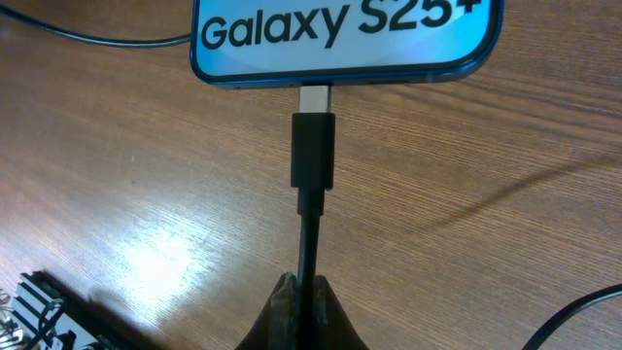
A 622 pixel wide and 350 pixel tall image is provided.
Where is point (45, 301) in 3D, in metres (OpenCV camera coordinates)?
(-0.331, 0.161, 0.393)

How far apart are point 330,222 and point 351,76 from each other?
21.4 centimetres

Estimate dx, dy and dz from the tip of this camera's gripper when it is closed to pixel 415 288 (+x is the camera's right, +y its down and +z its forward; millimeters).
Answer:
(84, 54, 149)

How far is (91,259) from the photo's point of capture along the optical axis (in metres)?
0.397

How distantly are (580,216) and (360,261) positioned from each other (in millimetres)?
156

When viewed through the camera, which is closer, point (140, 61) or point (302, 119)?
point (302, 119)

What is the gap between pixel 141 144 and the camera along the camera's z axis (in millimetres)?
382

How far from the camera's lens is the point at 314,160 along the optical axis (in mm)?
87

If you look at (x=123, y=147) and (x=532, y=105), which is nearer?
(x=532, y=105)

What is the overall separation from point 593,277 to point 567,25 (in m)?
0.175

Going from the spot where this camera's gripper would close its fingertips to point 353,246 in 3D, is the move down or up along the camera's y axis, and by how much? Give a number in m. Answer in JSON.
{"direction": "down", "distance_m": 0.027}

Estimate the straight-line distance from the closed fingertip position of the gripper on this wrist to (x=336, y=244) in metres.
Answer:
0.181

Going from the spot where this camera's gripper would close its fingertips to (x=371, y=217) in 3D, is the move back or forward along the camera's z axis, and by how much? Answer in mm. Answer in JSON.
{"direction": "forward", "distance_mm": 169}

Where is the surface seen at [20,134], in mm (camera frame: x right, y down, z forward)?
(-455, -62, 495)

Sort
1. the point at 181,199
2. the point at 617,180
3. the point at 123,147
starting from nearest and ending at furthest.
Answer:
the point at 617,180 < the point at 181,199 < the point at 123,147

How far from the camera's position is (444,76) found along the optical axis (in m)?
0.068

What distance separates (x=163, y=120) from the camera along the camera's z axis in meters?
0.371

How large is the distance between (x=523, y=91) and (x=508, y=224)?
0.098 m

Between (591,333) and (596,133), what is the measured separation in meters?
0.130

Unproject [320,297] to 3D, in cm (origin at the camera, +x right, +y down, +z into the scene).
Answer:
(0.3, 3.0, 7.6)

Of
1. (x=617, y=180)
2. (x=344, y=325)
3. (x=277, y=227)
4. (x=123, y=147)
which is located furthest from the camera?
(x=123, y=147)

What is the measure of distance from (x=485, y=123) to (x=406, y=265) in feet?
0.408

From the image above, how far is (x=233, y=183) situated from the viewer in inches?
12.67

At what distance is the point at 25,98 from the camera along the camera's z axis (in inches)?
19.67

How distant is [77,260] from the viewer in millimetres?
408

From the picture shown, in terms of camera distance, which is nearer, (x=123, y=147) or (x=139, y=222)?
(x=139, y=222)

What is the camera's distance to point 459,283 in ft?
0.763
